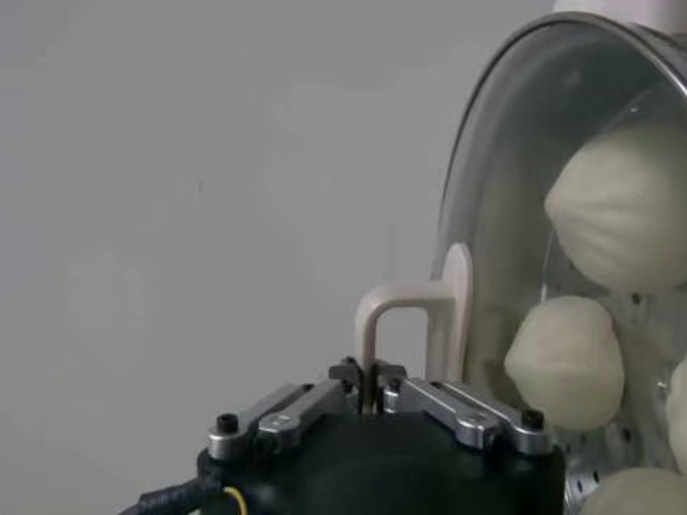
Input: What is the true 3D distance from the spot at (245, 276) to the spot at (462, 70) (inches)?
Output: approximately 13.3 in
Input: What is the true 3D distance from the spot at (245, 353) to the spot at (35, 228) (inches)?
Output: approximately 11.3 in
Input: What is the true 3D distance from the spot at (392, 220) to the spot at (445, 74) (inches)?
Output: approximately 6.7 in
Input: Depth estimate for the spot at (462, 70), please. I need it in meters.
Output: approximately 0.511 m
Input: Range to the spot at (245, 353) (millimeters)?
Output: approximately 542 mm
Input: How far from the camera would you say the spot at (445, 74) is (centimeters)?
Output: approximately 51.1 cm
